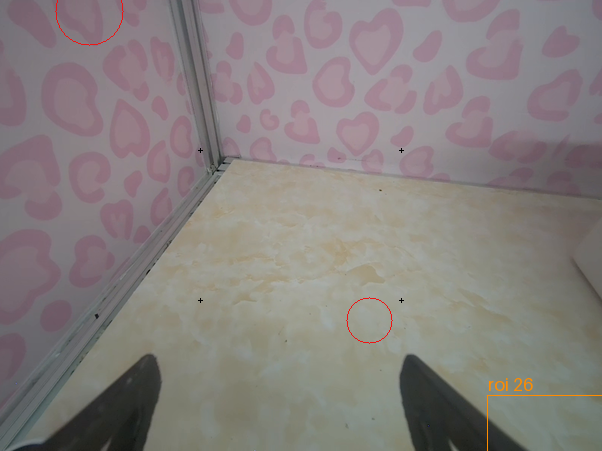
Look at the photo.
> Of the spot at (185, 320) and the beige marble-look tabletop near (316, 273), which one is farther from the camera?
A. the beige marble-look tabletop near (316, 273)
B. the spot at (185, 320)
A
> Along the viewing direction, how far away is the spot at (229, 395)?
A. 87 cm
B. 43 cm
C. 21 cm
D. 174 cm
C
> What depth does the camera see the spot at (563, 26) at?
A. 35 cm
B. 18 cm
A
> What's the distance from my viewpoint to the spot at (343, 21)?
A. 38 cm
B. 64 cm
A
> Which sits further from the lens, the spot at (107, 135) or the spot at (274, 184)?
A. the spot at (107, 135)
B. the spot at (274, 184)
B
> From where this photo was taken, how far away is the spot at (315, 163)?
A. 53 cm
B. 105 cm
A
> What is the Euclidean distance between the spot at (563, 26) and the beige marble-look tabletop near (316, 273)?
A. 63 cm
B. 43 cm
B
